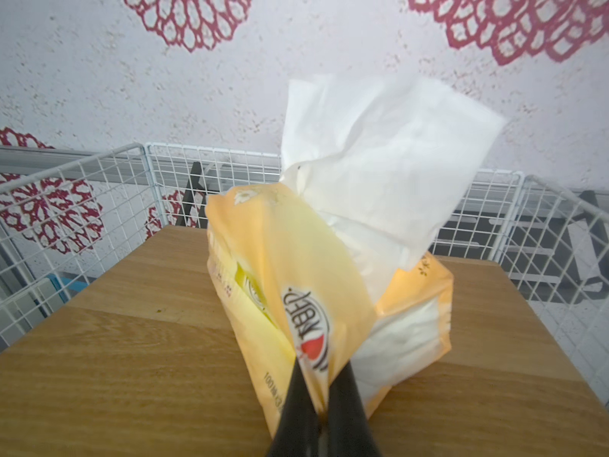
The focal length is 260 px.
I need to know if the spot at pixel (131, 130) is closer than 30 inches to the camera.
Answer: Yes
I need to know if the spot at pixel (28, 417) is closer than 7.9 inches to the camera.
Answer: Yes
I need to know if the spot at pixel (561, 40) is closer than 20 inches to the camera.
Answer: Yes
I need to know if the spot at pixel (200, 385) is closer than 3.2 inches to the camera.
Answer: No
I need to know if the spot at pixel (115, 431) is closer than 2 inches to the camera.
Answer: No
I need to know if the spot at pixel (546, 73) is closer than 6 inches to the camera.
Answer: No
